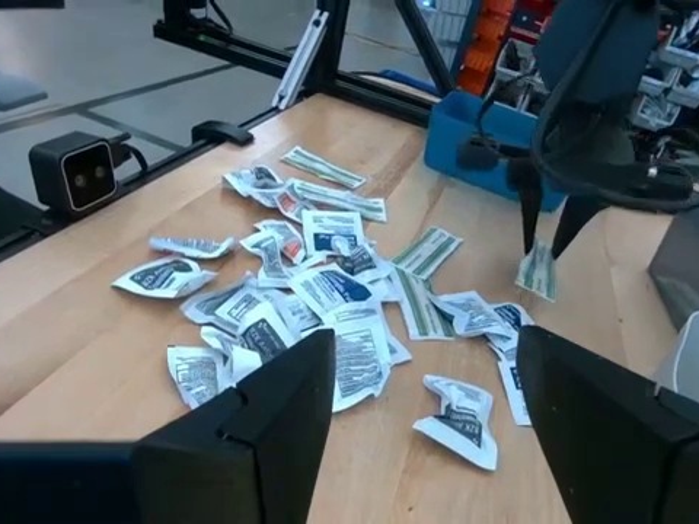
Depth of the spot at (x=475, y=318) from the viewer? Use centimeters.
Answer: 34.7 centimeters
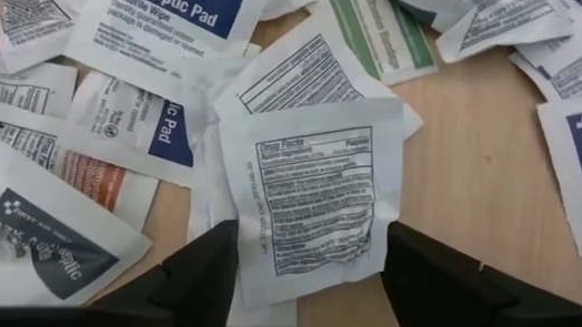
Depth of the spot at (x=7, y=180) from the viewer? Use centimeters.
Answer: 9.8 centimeters
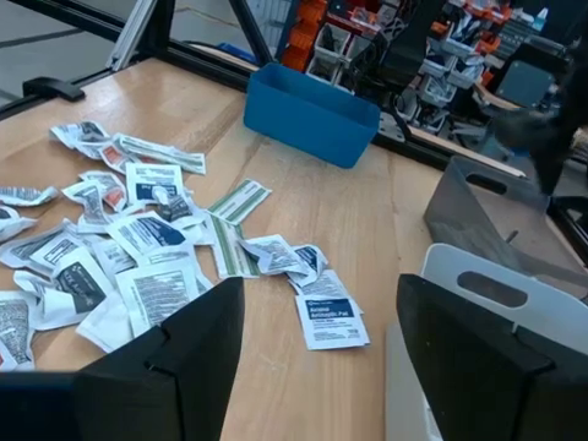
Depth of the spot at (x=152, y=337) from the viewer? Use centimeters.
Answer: 6.8 centimeters
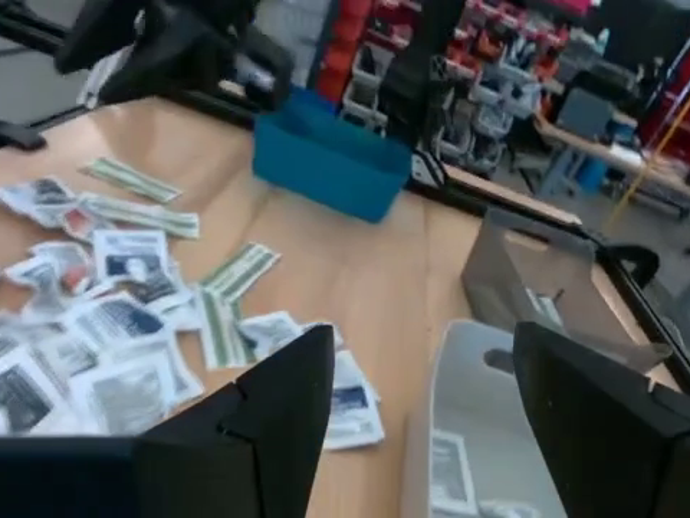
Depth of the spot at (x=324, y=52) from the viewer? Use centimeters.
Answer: 244.3 centimeters
